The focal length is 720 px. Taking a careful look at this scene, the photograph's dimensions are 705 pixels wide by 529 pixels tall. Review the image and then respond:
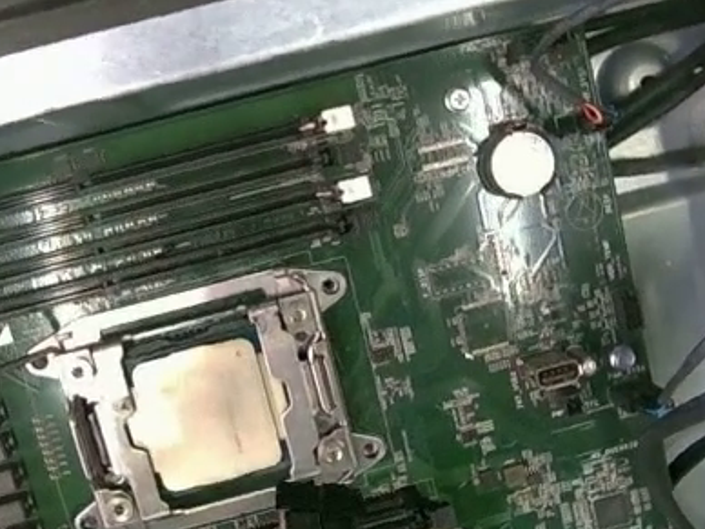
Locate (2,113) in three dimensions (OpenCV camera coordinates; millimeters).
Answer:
(-36, -15, 70)

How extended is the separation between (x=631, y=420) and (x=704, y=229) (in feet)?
0.24

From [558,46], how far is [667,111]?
49 millimetres

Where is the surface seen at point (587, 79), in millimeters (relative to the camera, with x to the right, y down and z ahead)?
(74, -59, 235)

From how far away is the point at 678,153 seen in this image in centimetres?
26.1

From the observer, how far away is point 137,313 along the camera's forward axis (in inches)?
8.73

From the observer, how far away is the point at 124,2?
70mm

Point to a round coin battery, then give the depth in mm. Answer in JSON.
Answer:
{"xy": [516, 162], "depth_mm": 230}

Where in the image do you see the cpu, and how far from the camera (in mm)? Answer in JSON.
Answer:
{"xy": [202, 411], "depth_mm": 223}

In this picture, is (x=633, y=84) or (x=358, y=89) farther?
(x=633, y=84)

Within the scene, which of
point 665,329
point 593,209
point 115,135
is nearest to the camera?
point 115,135

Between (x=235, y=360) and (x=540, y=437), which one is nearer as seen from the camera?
(x=235, y=360)

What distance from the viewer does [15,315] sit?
216 mm

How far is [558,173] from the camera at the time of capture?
9.38 inches

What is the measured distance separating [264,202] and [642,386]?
0.14 m

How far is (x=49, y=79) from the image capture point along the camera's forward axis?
0.07 meters

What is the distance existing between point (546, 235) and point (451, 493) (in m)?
0.09

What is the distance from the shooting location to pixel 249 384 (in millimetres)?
224

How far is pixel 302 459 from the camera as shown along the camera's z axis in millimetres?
231
